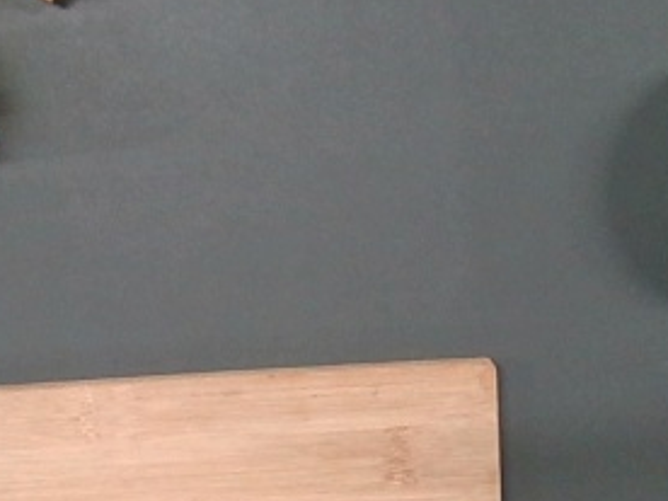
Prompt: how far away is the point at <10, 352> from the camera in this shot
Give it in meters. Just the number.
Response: 0.551

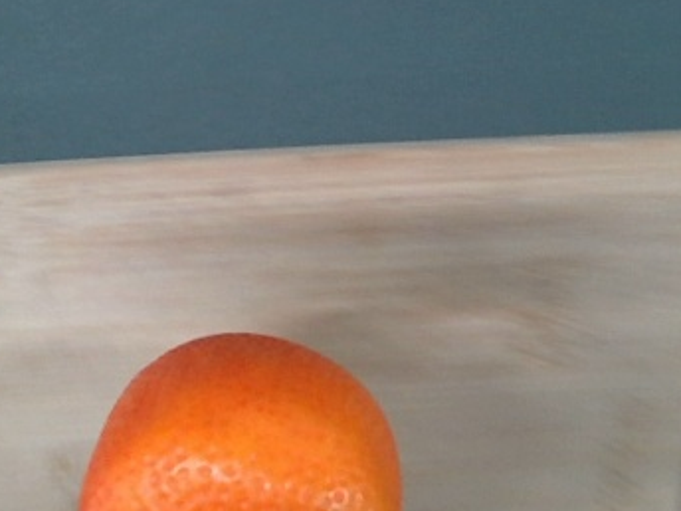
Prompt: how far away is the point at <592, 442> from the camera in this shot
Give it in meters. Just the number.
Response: 0.258

